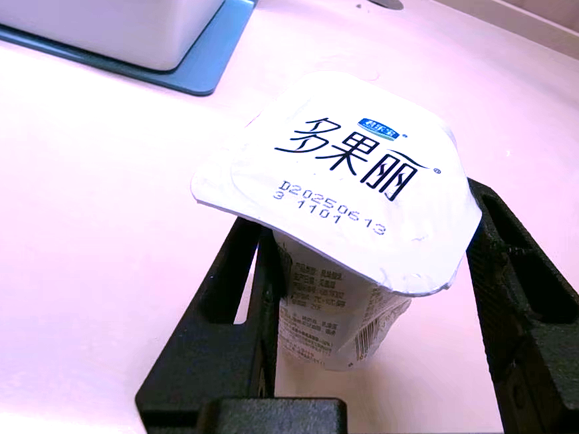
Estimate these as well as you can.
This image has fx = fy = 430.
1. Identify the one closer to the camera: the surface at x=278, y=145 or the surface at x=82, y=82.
The surface at x=278, y=145.
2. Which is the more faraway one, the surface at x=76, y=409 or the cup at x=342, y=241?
The surface at x=76, y=409.
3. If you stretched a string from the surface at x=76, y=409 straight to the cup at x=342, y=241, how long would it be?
0.094m.
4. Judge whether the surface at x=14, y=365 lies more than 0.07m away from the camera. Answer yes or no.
Yes.
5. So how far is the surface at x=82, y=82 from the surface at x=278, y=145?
0.171m.
